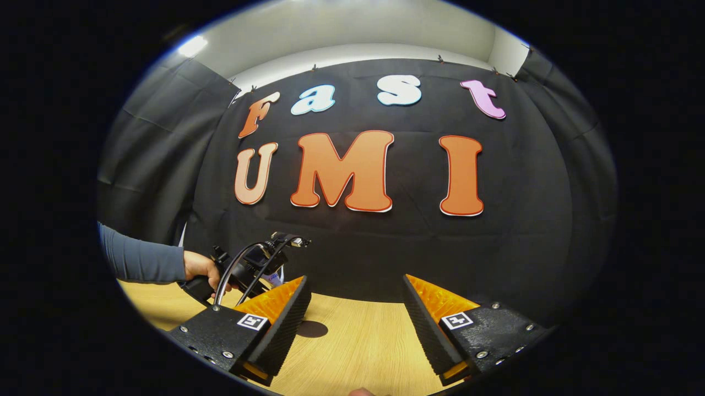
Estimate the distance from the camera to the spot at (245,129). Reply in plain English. From where the picture was taken, the spot at (245,129) is about 75.5 cm away.
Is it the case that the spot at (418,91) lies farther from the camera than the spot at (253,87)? No.
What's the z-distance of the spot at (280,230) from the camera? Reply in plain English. The image puts the spot at (280,230) at a depth of 61.3 cm.
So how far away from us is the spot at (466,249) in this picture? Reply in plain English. The spot at (466,249) lies at roughly 44.5 cm from the camera.
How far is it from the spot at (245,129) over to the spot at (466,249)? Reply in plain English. The estimated distance from the spot at (466,249) to the spot at (245,129) is 117.2 cm.
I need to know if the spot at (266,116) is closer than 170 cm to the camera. Yes.
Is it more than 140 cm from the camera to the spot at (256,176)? No.
